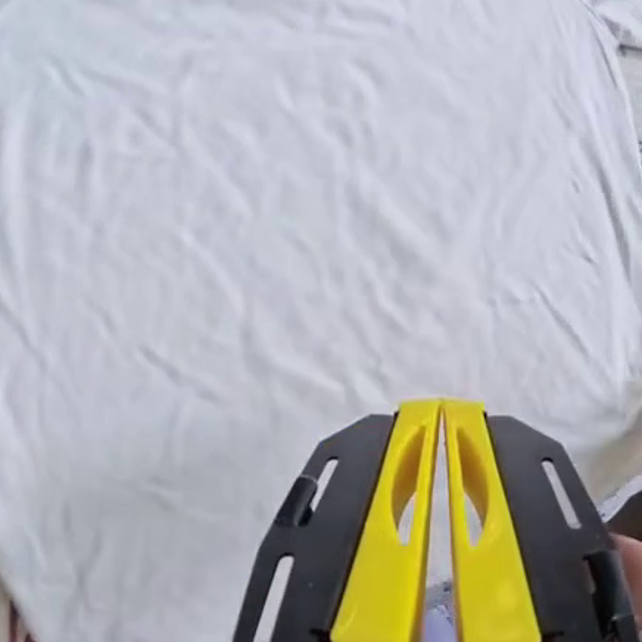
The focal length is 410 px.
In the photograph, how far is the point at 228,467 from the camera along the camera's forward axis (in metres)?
0.198

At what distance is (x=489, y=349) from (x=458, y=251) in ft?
0.193

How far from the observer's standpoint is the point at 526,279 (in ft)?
0.738

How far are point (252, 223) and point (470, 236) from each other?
0.382ft

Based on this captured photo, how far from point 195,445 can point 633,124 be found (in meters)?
0.376

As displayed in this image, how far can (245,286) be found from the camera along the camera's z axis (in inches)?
8.01

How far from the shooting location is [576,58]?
9.31 inches

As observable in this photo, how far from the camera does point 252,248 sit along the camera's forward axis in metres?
0.205

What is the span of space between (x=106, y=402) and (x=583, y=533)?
0.666 ft

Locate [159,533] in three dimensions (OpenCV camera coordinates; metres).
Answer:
(-0.089, 0.102, 0.191)

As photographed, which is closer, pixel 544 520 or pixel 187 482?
pixel 544 520

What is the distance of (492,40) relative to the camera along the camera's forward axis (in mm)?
226

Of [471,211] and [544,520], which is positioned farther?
[471,211]

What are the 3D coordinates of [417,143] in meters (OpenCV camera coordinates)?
(0.048, -0.100, 0.218)

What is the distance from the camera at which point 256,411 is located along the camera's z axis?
0.201 m

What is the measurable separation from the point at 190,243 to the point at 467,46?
0.659 ft

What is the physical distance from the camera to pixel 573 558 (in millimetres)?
57

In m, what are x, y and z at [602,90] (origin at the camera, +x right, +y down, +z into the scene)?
(0.194, -0.188, 0.241)

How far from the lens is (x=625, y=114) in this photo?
0.808ft

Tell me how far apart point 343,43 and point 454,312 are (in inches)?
6.59
